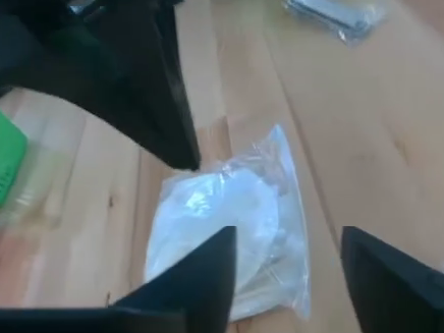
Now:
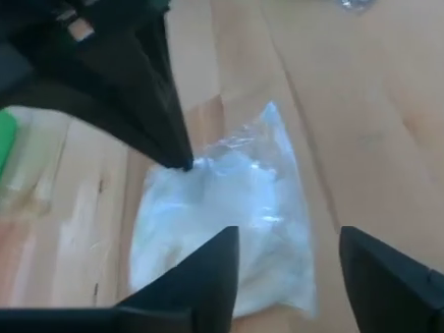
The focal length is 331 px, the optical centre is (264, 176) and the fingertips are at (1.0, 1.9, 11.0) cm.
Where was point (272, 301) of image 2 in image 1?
[275, 304]
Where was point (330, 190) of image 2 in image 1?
[327, 205]
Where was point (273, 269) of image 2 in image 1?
[274, 274]
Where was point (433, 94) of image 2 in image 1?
[419, 120]
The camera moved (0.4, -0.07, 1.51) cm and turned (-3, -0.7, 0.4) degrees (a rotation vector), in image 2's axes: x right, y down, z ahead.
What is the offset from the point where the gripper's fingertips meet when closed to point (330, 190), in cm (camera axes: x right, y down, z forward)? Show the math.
Match in image 1: (327, 205)
Lens distortion: small
With the camera's turn undone = (327, 205) rotated by (3, 0.7, -0.4) degrees = (331, 187)
Disparity in y = 187 - 190 = -3 px, too small to triangulate
Depth by eye ≈ 14.6 cm
Right of the camera = (x - centre x) * depth / focal length = (330 - 264) * 14.6 / 331 = 2.9 cm
Down from the camera = (y - centre y) * depth / focal length = (190 - 176) * 14.6 / 331 = 0.6 cm
Offset = (right, down, depth) - fingertips = (2.9, 0.6, 14.6) - (1.0, 1.9, 11.0) = (1.9, -1.3, 3.6) cm
Would the fingertips close on that exact spot? no
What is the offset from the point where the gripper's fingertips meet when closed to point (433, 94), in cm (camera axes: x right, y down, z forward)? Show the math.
Match in image 1: (419, 120)
Lens distortion: small
With the camera's turn undone = (419, 120) rotated by (3, 0.7, -0.4) degrees = (425, 100)
Disparity in x = 425 - 433 = -8 px, too small to triangulate
Depth by eye ≈ 14.6 cm
Right of the camera = (x - centre x) * depth / focal length = (433 - 264) * 14.6 / 331 = 7.5 cm
Down from the camera = (y - centre y) * depth / focal length = (94 - 176) * 14.6 / 331 = -3.6 cm
Offset = (right, down, depth) - fingertips = (7.5, -3.6, 14.6) - (1.0, 1.9, 11.0) = (6.5, -5.5, 3.6) cm
Would the fingertips close on that exact spot? no
